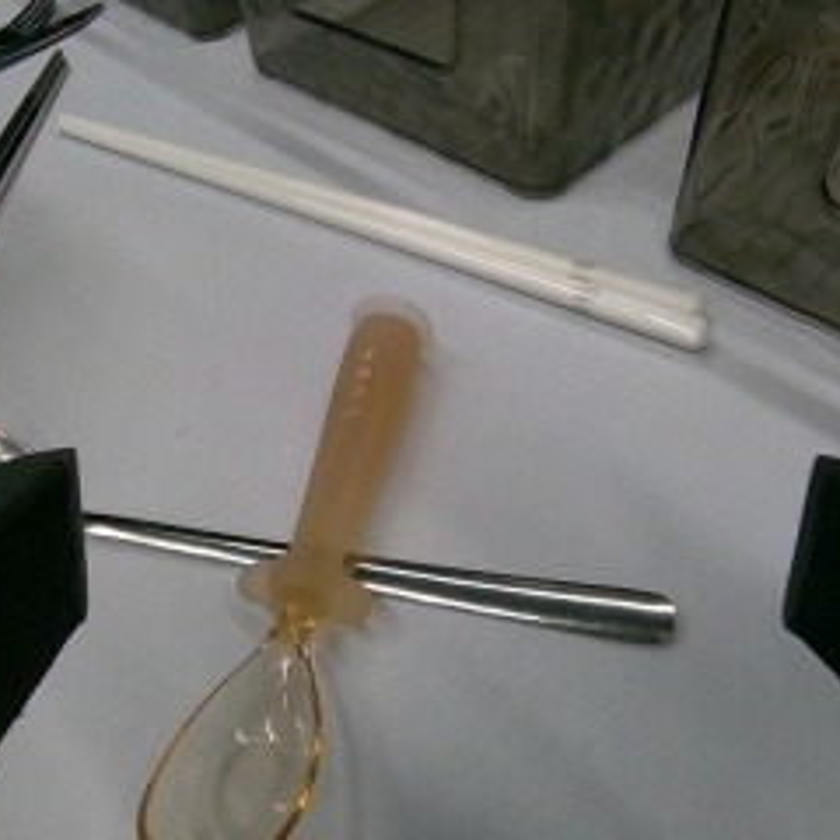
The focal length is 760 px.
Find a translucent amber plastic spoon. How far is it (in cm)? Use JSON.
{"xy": [229, 785], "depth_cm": 13.4}
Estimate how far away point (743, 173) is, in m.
0.183
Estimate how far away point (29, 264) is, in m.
0.242
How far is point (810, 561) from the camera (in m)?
0.086
